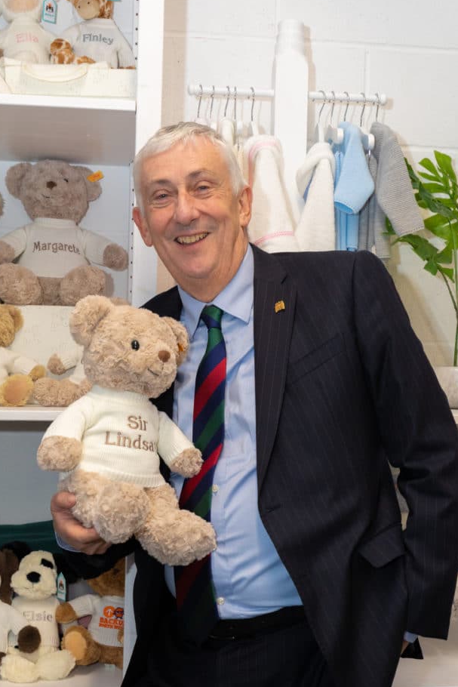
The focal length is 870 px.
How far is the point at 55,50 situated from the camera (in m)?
1.79

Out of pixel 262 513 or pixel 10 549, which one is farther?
pixel 10 549

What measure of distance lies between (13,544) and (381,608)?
0.81m

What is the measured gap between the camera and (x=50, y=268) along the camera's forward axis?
1.80 metres

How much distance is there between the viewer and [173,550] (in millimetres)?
1211

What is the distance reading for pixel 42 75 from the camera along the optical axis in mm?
1575

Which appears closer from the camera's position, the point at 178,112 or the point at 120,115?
the point at 120,115

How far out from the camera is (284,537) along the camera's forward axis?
123cm

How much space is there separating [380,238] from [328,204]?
0.48 feet

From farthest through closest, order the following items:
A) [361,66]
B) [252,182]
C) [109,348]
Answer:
[361,66] > [252,182] > [109,348]

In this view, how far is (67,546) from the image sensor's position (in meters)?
1.34

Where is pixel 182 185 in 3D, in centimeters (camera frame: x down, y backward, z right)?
(-24, -136, -7)

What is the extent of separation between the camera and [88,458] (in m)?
1.22

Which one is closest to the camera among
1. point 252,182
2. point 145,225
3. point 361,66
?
point 145,225

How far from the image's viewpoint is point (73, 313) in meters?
1.22

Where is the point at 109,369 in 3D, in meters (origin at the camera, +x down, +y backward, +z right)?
(0.04, -1.22, -0.17)

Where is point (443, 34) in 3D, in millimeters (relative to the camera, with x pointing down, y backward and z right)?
(-727, -2090, 506)

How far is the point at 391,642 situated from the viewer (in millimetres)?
1245

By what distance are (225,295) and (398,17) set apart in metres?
1.05

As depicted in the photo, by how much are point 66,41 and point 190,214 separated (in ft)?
2.23

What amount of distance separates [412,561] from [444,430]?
20 centimetres

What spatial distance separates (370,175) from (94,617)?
1.03 m

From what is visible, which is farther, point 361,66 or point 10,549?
point 361,66
